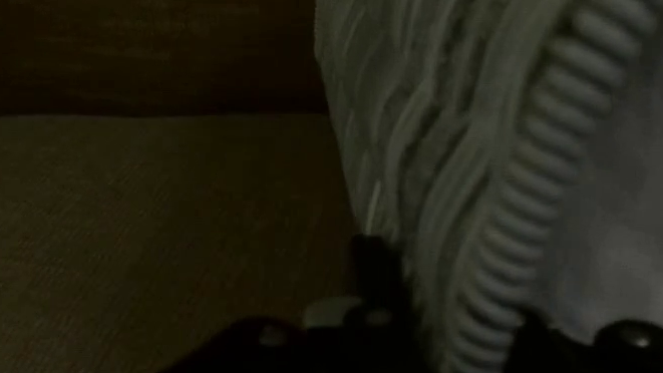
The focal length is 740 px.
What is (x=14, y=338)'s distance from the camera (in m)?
0.305

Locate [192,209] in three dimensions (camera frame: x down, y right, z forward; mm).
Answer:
(11, -71, 368)

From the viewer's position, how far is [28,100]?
0.559 m

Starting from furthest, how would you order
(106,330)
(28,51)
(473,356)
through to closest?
(28,51) > (106,330) > (473,356)

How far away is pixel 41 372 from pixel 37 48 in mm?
322

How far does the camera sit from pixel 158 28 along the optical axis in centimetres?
50.1

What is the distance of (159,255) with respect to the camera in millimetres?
340

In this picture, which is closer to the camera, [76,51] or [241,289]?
[241,289]

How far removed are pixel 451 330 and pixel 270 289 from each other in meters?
0.203

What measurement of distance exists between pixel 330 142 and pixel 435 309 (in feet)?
0.967

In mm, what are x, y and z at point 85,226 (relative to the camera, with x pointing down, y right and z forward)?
(20, -124, 360)

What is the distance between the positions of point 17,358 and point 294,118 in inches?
8.97

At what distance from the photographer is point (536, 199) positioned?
111 millimetres

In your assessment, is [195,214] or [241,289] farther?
[195,214]

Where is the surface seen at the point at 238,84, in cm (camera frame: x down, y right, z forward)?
(-6.9, -6.4, 49.9)

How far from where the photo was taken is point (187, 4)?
487mm

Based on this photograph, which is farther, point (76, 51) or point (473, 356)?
point (76, 51)

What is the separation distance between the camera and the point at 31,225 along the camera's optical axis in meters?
0.363

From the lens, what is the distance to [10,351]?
300 mm

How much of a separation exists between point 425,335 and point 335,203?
0.235 meters

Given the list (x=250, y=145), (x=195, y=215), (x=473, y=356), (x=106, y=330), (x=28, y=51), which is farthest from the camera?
(x=28, y=51)

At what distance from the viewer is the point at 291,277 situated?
324 mm

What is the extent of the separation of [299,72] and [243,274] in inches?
7.60
